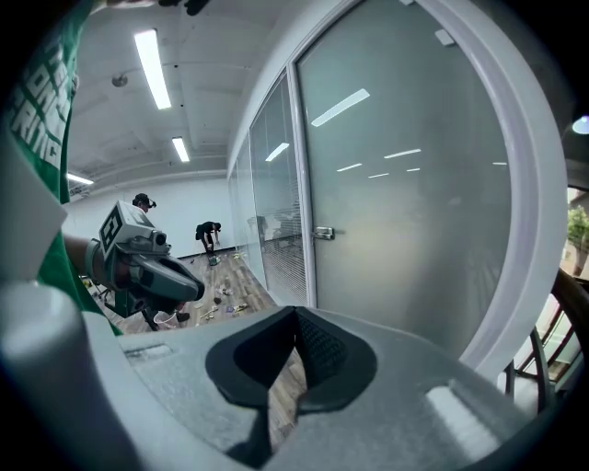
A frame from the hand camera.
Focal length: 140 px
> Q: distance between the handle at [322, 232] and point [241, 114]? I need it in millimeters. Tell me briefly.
The handle at [322, 232] and point [241, 114] sit about 2627 millimetres from each other.
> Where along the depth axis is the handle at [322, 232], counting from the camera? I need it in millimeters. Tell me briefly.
From the lens, the handle at [322, 232] is about 807 millimetres away.
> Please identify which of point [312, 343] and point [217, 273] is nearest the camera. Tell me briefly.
Comparing point [312, 343] with point [217, 273], the nearer to the camera is point [312, 343].
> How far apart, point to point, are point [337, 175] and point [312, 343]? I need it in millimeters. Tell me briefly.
The segment joining point [337, 175] and point [312, 343] has a length of 707 millimetres.
